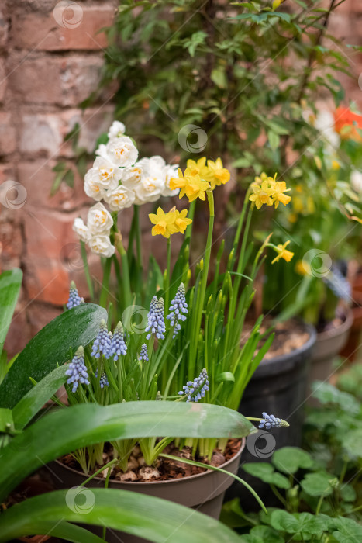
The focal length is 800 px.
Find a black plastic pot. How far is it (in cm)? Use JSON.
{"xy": [277, 402], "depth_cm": 119.8}
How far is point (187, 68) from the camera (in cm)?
113.5
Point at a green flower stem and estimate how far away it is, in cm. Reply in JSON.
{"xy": [204, 285], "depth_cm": 90.0}
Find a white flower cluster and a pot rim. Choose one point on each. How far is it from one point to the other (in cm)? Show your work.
White flower cluster: at (121, 186), depth ≈ 91.5 cm
Pot rim: at (158, 482), depth ≈ 85.4 cm
Difference across the image ≈ 32.4 cm
Depth difference = 91.5 - 85.4 = 6.1 cm
Total distance = √(difference across the image² + depth difference²) = √(32.4² + 6.1²) = 33.0 cm
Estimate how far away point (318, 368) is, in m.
1.482
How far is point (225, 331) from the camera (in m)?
0.952
